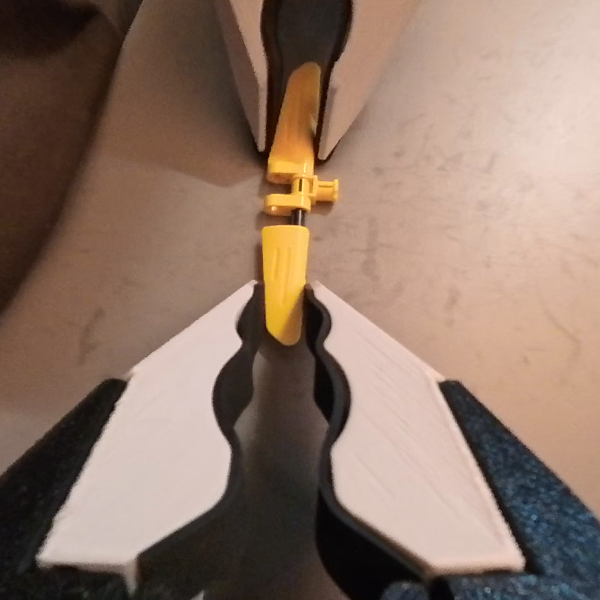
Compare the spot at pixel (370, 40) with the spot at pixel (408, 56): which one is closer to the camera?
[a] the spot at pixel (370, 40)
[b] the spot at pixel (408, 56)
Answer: [a] the spot at pixel (370, 40)
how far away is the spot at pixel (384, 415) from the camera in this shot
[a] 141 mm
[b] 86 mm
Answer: [b] 86 mm
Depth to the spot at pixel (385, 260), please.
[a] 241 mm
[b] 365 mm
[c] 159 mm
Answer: [c] 159 mm
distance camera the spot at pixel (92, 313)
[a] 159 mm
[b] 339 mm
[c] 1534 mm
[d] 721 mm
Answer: [a] 159 mm
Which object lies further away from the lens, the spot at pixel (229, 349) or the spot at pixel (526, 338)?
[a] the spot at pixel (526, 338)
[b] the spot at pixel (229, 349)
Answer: [a] the spot at pixel (526, 338)
